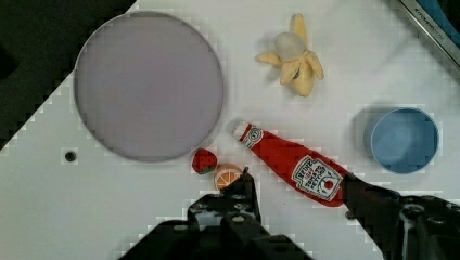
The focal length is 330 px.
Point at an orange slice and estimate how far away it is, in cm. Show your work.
Pixel: (227, 176)
Edges: (213, 181), (237, 165)
Span in the image = sqrt((237 - 213)^2 + (181 - 165)^2) = 29 px
Physical span: about 4.7 cm
Distance from the camera = focal length * physical span / span in the image = 330 * 4.7 / 29 = 53.5 cm
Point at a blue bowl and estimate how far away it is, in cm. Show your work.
Pixel: (404, 140)
Edges: (404, 107), (404, 172)
Span in the image = 172 - 107 = 65 px
Physical span: about 10.7 cm
Distance from the camera = focal length * physical span / span in the image = 330 * 10.7 / 65 = 54.3 cm
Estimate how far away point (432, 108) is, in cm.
57.9
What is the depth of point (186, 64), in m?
0.564
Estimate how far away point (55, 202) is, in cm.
55.7
